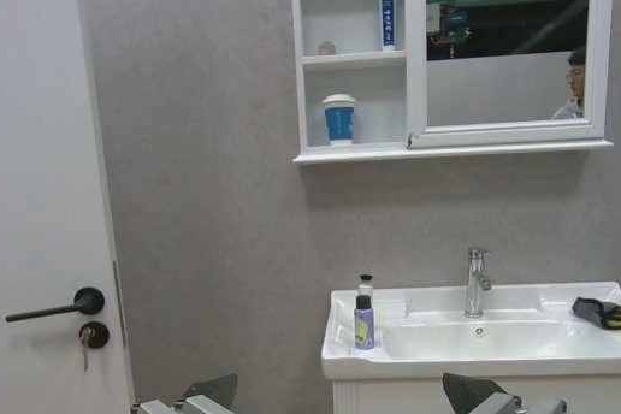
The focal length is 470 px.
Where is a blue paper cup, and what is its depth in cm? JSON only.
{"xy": [337, 106], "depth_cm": 121.9}
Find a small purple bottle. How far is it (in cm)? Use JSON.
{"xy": [365, 314], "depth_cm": 107.0}
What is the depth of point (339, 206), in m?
1.36
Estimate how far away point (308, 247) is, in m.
1.39
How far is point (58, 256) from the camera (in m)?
0.85
